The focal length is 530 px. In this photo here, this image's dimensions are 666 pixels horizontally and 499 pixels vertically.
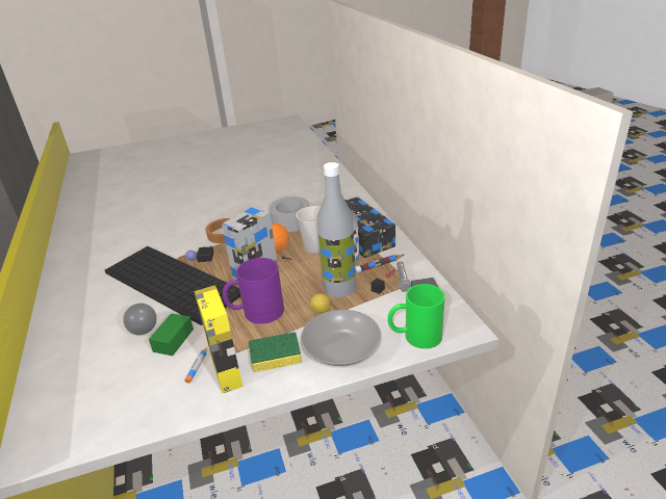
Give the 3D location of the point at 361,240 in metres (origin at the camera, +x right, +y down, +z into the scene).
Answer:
(0.069, -0.021, 1.291)

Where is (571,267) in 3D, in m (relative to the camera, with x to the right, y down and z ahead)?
(0.470, 0.036, 1.047)

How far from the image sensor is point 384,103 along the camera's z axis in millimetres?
1763

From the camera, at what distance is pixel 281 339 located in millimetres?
1040

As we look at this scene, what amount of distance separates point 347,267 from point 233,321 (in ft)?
0.883

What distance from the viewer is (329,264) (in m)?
1.144

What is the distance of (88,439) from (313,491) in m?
0.782

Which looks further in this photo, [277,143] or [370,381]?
[277,143]

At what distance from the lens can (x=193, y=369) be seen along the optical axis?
3.316 ft

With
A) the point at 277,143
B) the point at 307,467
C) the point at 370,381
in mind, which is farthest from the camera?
the point at 277,143

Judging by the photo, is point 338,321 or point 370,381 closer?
point 370,381

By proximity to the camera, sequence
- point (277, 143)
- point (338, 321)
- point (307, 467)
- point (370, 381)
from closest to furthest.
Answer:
point (370, 381), point (338, 321), point (307, 467), point (277, 143)

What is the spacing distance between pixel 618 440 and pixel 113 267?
1.502 meters

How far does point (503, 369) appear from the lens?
140.3 cm

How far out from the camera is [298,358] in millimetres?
1013

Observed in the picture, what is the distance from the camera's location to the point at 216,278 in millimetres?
1254

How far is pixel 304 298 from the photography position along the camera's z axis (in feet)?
3.901

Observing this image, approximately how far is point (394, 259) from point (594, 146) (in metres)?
0.514

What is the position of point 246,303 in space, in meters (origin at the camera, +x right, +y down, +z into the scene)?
(-0.181, 0.112, 1.108)

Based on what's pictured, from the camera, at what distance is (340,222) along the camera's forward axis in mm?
1086

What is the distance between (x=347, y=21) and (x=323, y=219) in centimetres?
113.2

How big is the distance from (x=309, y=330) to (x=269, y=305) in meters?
0.105
